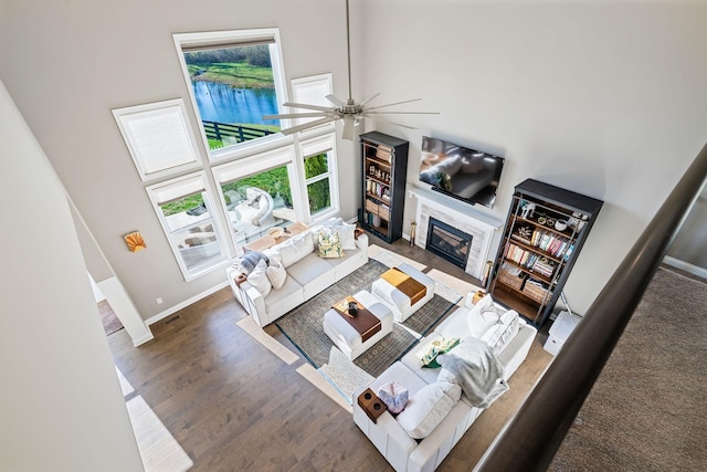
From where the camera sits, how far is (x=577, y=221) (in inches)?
167

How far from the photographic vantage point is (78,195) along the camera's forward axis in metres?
4.15

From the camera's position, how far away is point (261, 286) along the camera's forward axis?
5191 mm

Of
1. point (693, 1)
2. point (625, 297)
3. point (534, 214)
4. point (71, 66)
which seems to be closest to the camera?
point (625, 297)

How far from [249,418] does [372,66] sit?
5.90 m

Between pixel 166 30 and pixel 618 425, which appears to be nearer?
pixel 618 425

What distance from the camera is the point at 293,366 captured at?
4848mm

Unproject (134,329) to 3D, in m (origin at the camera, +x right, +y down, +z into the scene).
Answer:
(-3.34, 1.43, 5.11)

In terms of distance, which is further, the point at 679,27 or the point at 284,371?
the point at 284,371

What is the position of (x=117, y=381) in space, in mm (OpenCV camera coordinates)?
(-1889, 1168, 2689)

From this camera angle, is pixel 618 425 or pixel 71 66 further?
pixel 71 66

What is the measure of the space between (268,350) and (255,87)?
4.09 m

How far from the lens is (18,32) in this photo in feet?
10.8

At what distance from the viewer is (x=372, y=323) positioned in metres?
4.90

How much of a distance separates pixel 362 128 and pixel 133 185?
4.14 meters

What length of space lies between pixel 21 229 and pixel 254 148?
4.24 metres

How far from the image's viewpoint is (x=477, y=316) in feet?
15.1

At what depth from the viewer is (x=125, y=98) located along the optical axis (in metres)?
4.09

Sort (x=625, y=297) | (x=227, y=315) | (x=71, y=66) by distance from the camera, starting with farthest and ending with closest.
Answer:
(x=227, y=315), (x=71, y=66), (x=625, y=297)

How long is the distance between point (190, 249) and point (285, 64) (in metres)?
3.36

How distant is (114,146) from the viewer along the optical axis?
423 cm

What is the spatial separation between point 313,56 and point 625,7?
406cm

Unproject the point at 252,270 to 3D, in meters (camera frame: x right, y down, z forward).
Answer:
(-1.62, 0.55, 5.38)
